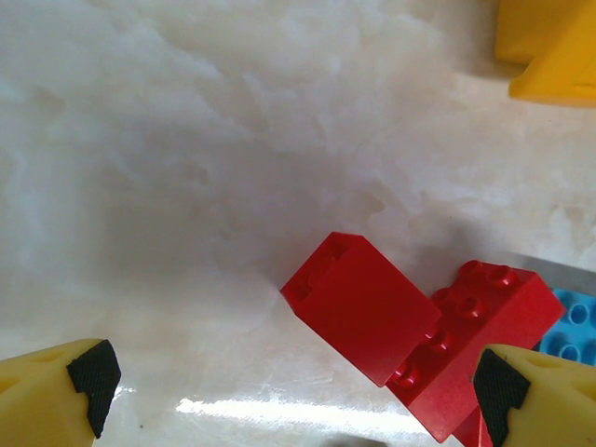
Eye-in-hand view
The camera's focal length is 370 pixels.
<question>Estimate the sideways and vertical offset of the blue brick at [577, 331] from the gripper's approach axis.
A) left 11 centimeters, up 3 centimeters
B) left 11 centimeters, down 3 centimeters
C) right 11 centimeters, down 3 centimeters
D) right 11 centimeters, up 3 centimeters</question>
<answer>C) right 11 centimeters, down 3 centimeters</answer>
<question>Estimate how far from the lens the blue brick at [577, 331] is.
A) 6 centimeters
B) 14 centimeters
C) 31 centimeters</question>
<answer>B) 14 centimeters</answer>
